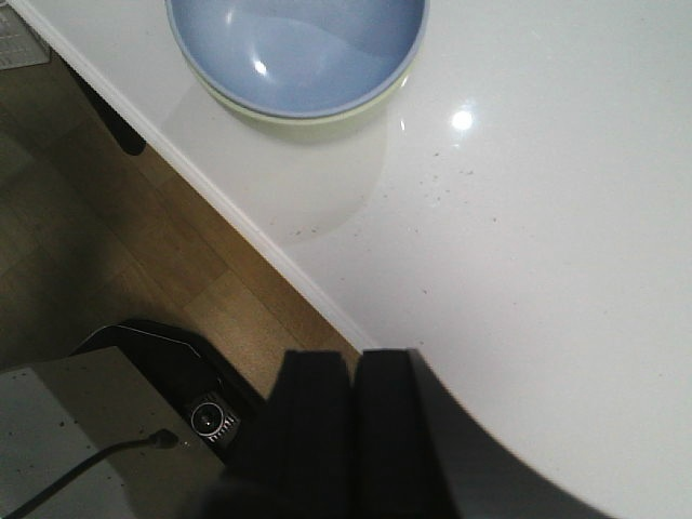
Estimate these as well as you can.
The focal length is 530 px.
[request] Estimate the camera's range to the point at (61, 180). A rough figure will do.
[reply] 1.18 metres
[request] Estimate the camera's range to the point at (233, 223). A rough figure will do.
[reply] 0.31 metres
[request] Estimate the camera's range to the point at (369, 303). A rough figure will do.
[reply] 0.30 metres
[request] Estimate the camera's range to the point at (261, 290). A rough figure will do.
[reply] 1.10 metres
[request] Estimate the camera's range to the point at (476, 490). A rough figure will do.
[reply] 0.07 metres
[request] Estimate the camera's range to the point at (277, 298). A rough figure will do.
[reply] 1.10 metres
